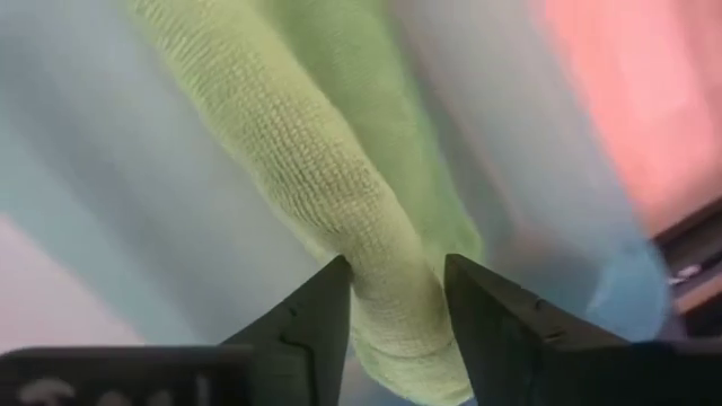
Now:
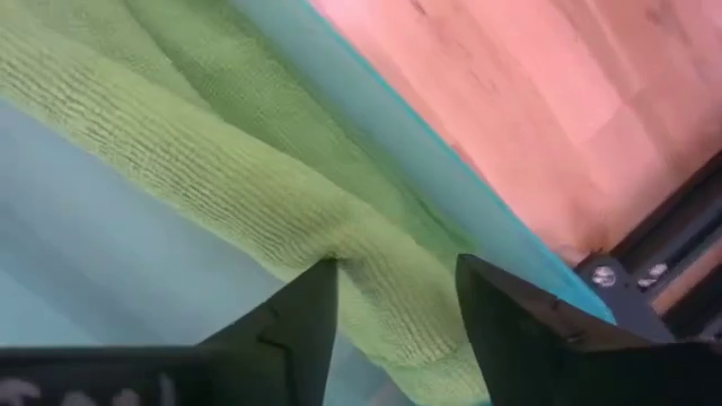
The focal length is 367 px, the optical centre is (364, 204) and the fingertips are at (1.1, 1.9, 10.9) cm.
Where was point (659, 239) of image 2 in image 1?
[697, 240]
